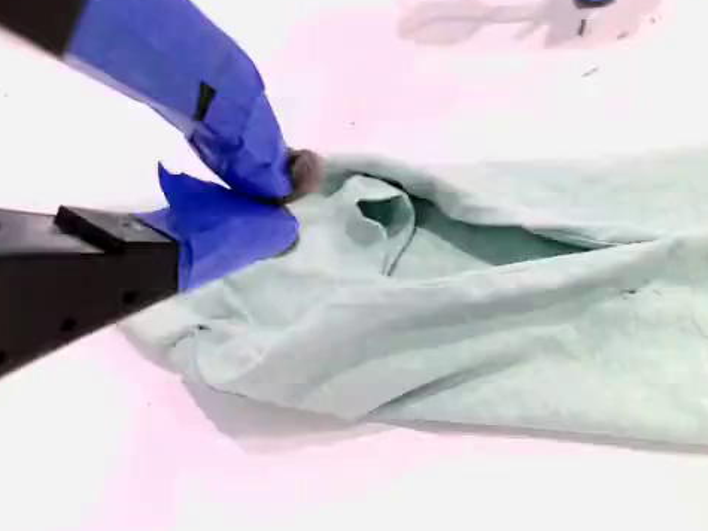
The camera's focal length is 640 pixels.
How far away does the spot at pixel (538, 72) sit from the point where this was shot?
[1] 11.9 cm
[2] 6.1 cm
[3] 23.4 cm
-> [3] 23.4 cm
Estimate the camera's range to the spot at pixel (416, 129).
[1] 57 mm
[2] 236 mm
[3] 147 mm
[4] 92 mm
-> [2] 236 mm
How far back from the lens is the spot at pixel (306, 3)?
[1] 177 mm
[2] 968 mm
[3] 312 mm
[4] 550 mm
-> [3] 312 mm
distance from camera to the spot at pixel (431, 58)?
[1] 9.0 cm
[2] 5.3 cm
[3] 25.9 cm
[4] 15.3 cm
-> [3] 25.9 cm
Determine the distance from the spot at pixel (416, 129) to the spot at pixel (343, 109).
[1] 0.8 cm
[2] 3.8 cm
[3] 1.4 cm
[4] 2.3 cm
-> [2] 3.8 cm
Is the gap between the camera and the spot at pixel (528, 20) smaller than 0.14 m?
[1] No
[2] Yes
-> [1] No
